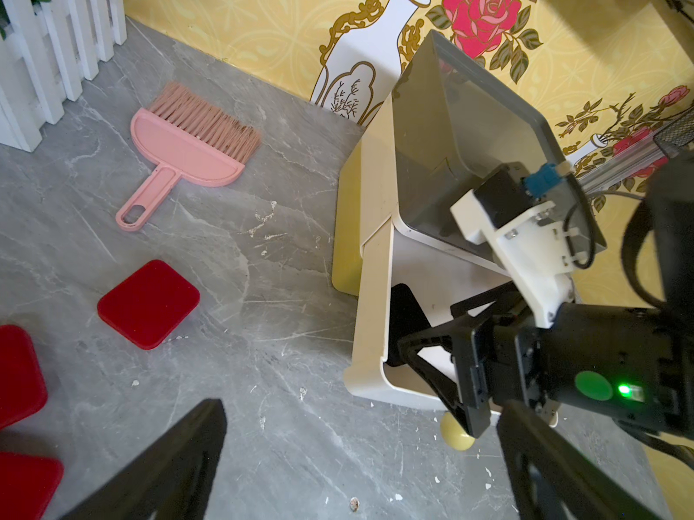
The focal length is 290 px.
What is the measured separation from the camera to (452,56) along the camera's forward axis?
297 millimetres

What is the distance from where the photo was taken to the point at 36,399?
21.1cm

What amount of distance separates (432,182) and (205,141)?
28.8 cm

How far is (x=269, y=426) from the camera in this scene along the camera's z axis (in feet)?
0.904

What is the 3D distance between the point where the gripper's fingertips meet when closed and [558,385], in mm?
136

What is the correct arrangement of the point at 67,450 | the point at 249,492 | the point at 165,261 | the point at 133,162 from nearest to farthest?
the point at 67,450, the point at 249,492, the point at 165,261, the point at 133,162

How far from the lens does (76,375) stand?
0.232 metres

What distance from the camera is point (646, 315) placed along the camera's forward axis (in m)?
0.141

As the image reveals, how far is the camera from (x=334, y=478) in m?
0.282

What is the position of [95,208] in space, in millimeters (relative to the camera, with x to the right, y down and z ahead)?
(-238, -46, 283)

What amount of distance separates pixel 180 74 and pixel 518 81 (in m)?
0.564

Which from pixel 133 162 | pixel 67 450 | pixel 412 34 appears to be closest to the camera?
pixel 67 450

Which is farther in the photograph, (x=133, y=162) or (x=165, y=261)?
(x=133, y=162)

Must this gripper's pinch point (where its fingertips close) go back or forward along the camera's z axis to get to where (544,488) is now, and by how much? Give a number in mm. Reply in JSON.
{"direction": "back", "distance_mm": 21}

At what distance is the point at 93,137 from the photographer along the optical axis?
30.8 cm

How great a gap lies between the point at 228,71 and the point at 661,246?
521mm

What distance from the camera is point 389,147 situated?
311 millimetres

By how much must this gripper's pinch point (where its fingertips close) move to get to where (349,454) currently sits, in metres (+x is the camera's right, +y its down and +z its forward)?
(0.000, 0.135, 0.200)

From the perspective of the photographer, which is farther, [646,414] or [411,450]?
[411,450]

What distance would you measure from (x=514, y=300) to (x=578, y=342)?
4.2cm

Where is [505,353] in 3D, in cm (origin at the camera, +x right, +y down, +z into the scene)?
(9.0, 5.0, 16.3)

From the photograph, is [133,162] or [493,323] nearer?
[493,323]

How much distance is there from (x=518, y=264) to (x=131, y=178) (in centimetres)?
36.6

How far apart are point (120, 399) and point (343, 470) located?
203 mm

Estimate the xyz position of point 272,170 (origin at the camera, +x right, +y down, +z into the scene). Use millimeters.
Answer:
(-102, -116, 401)

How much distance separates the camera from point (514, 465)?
0.278ft

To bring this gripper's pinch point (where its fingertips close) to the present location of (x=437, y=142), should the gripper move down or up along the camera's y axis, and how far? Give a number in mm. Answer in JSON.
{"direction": "up", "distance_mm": 140}
